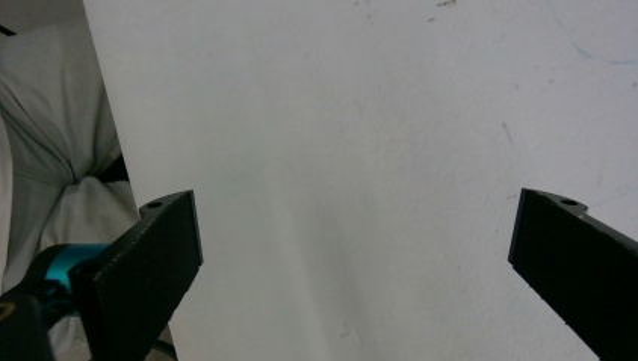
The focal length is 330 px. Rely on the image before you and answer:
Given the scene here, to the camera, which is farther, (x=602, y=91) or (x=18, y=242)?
(x=18, y=242)

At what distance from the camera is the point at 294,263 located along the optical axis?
0.200 meters

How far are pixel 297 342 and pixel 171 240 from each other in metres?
0.138

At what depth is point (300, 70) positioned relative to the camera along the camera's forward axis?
0.721 ft

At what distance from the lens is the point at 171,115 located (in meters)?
0.220

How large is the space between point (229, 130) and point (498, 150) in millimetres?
171

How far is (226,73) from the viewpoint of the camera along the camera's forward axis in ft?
0.729

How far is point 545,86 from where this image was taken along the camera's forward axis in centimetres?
20.8

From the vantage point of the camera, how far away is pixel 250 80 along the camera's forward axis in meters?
0.220

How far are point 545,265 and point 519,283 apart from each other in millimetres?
128

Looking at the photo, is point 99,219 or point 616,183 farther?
point 99,219

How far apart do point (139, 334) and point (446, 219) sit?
0.173 meters

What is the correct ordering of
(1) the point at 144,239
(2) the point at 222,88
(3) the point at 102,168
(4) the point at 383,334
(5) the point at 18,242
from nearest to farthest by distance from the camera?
(1) the point at 144,239
(4) the point at 383,334
(2) the point at 222,88
(5) the point at 18,242
(3) the point at 102,168

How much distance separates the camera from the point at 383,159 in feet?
0.678

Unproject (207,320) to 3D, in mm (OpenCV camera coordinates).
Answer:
(-67, 85, 197)

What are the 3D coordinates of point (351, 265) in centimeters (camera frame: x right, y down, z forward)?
(2.0, 5.1, 19.8)

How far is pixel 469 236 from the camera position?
196 millimetres

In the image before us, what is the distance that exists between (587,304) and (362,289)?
134 mm

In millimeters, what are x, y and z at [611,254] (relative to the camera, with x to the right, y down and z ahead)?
(58, 15, 65)

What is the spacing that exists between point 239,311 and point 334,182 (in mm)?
98

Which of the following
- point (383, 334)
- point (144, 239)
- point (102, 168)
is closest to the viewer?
point (144, 239)

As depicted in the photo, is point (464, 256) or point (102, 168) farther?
point (102, 168)

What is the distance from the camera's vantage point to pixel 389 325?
0.191 m
